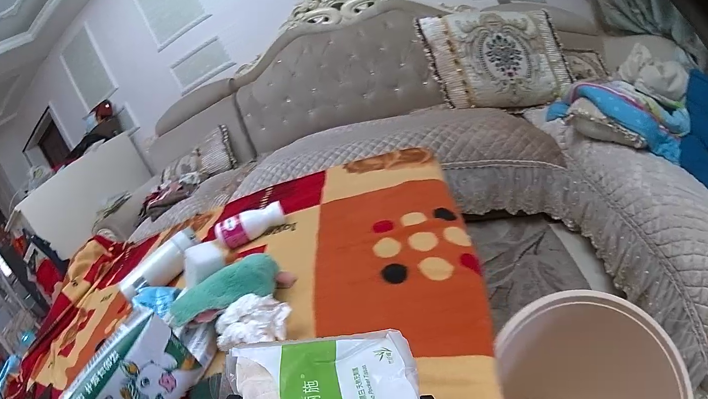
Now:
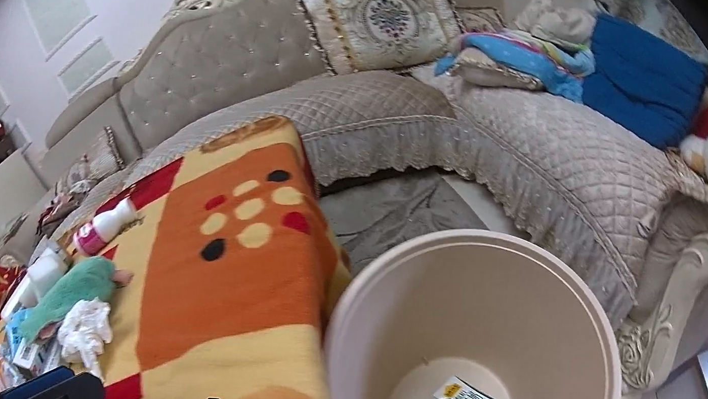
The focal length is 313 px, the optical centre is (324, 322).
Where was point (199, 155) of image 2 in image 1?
[345, 173]
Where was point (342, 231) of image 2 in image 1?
hidden
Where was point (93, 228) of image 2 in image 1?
[239, 224]
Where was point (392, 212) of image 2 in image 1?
[501, 254]
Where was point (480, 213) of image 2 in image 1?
[581, 266]
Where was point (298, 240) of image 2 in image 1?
[476, 281]
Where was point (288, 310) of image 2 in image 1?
[477, 342]
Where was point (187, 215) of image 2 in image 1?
[352, 233]
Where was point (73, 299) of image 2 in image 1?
[239, 291]
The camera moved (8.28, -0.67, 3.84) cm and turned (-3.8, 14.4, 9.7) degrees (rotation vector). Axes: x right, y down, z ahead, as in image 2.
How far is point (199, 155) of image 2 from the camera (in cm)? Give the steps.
Same point in image 1: (345, 173)
Lens distortion: too large to triangulate
Estimated depth: about 48.2 cm
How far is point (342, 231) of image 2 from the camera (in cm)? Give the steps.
Same point in image 1: hidden, so can't triangulate
Estimated depth: about 100.4 cm
